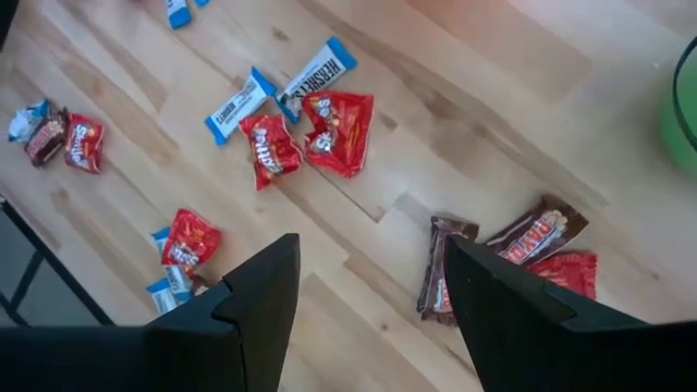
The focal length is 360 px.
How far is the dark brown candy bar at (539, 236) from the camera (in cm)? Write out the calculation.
Physical size ≈ 3.7 cm
Edges: (523, 216), (553, 253)
Size in the image = √((553 − 523)² + (253 − 216)²) = 48 px
Depth = focal length × physical size / size in the image = 360 × 3.7 / 48 = 27.8 cm
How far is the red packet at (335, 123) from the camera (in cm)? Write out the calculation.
Physical size ≈ 7.4 cm
Edges: (331, 170), (339, 92)
Size in the image = √((339 − 331)² + (170 − 92)²) = 78 px
Depth = focal length × physical size / size in the image = 360 × 7.4 / 78 = 34.2 cm
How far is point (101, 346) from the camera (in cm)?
3.4
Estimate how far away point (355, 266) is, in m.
0.361
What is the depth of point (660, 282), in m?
0.277
